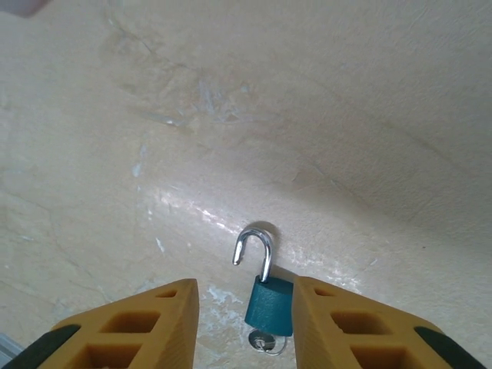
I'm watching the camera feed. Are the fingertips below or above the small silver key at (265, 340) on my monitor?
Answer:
In the picture, the fingertips are above the small silver key at (265, 340).
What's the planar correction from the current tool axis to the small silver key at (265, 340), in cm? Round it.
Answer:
The in-plane displacement from the gripper axis to the small silver key at (265, 340) amounts to 1 cm to the right and 7 cm down.
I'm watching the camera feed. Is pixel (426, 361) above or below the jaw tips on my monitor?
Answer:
Pixel (426, 361) appears below the jaw tips in the picture.
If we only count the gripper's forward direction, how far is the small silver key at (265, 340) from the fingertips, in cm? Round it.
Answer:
I'd say 3 cm.
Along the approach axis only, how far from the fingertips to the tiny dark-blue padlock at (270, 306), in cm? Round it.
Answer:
Roughly 3 cm ahead of the tips.
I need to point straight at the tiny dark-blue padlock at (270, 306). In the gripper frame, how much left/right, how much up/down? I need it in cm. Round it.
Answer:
Move the gripper 1 cm to the right and 4 cm down.
